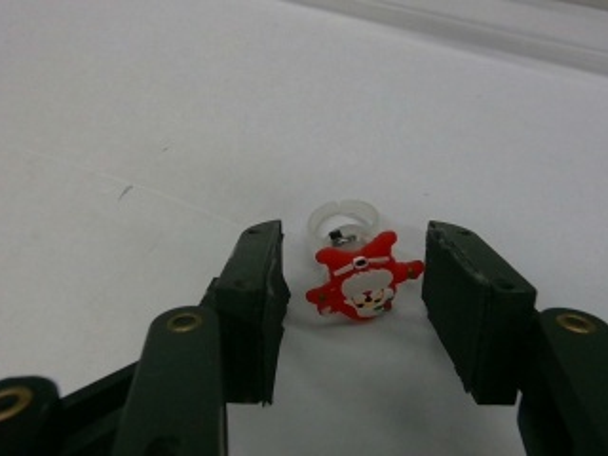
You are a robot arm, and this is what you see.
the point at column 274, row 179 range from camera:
130 mm
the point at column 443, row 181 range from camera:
126 mm
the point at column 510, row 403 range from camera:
69 mm
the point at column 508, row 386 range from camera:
68 mm
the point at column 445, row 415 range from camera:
95 mm
